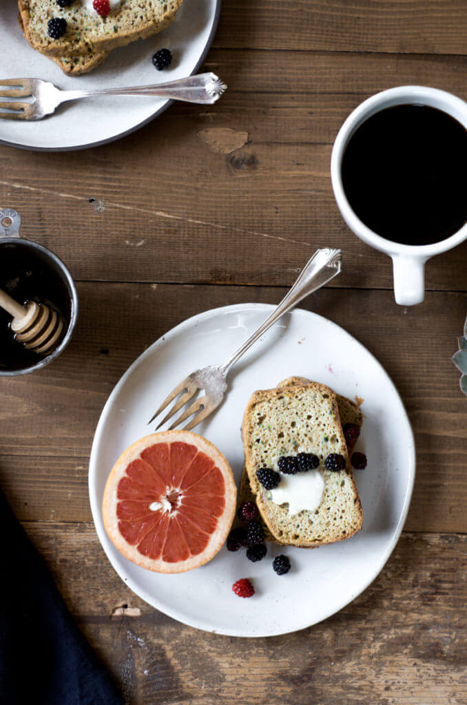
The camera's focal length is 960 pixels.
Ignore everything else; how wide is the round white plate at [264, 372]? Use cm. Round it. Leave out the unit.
22
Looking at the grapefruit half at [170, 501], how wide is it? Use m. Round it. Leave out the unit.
0.09
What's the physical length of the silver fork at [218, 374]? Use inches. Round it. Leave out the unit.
7
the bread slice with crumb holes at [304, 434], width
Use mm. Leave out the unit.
71
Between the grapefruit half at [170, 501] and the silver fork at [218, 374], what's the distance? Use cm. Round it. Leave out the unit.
9
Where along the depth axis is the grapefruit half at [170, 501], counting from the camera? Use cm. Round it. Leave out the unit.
61
